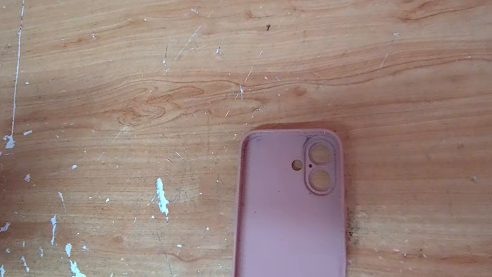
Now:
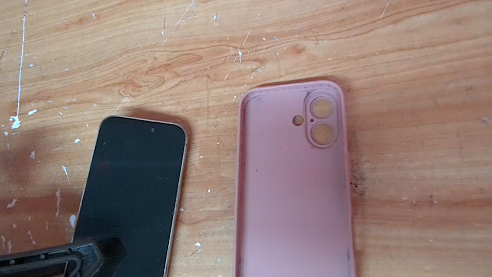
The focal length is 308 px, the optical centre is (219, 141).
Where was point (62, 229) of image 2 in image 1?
[57, 257]
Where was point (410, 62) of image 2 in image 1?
[406, 115]
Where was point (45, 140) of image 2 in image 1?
[41, 163]
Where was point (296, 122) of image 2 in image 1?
[295, 166]
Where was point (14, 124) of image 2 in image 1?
[8, 144]
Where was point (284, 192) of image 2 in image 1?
[281, 235]
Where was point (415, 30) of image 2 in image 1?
[412, 83]
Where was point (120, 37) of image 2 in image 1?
[121, 62]
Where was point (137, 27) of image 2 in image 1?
[138, 53]
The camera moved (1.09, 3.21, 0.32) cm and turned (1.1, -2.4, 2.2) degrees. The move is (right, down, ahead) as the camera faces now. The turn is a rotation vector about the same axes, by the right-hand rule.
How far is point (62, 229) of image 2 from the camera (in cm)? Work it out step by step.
Same point in image 1: (57, 257)
Lens distortion: small, but non-square pixels can throw off triangulation
Depth by eye ≈ 25.9 cm
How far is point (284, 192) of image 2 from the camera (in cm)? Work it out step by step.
Same point in image 1: (281, 235)
Lens distortion: small, but non-square pixels can throw off triangulation
Depth by eye ≈ 21.1 cm
